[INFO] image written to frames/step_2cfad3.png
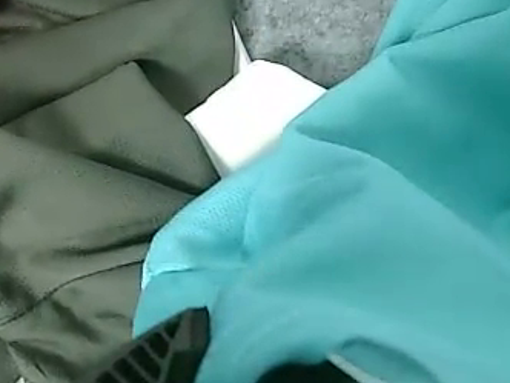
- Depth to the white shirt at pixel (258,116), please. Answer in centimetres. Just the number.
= 22.4
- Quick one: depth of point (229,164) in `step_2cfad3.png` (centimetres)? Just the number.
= 22.5
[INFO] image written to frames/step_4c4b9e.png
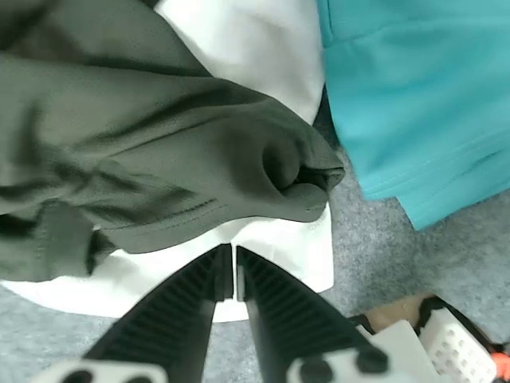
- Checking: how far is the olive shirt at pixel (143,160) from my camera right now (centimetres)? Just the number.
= 15.4
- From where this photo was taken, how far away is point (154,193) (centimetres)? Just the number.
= 17.3
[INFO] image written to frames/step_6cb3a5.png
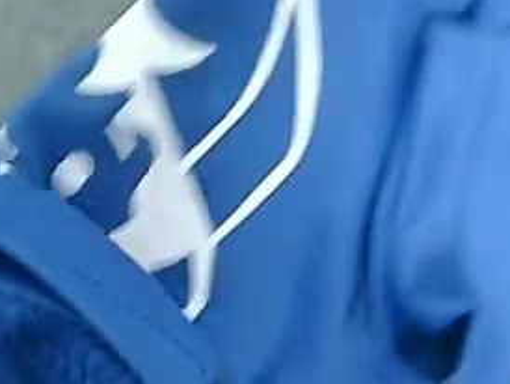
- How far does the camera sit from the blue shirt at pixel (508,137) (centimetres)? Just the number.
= 21.8
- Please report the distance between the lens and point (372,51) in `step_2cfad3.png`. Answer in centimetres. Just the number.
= 24.6
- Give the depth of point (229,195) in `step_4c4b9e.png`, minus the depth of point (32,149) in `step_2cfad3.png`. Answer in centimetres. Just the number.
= -4.6
